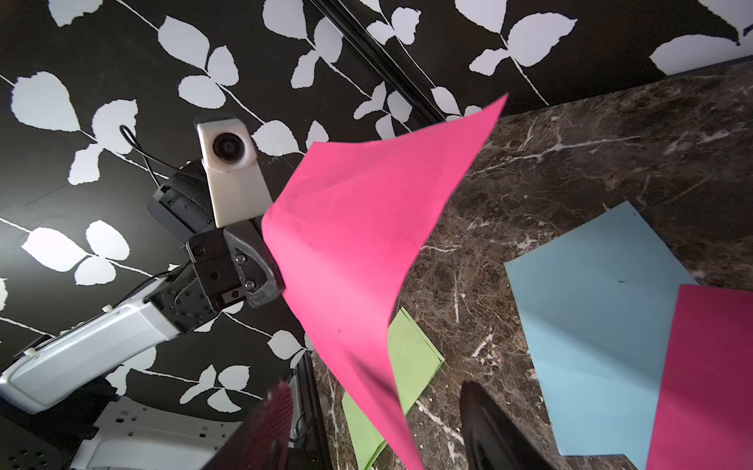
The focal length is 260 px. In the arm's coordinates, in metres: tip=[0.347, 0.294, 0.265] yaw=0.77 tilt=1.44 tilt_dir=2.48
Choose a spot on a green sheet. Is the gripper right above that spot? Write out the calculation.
Green sheet: at (417, 359)
Going straight down, the gripper lands: below the picture
Gap right in the picture ≈ -0.175 m
Gap up in the picture ≈ 0.184 m
Picture right, in the arm's axes = (cos(yaw), sin(yaw)) = (cos(0.77), sin(0.77)) = (0.718, 0.696)
Picture up, in the arm's axes = (-sin(yaw), cos(yaw)) = (-0.696, 0.718)
Move = gap right · picture right + gap up · picture up = -0.175 · (0.718, 0.696) + 0.184 · (-0.696, 0.718) = (-0.254, 0.010) m
New position = tip + move = (0.347, 0.294) + (-0.254, 0.010) = (0.093, 0.304) m
Distance to move = √((-0.254)² + 0.010²) = 0.254 m
Lined up (within 0.02 m)? 0.254 ≥ 0.02, so no
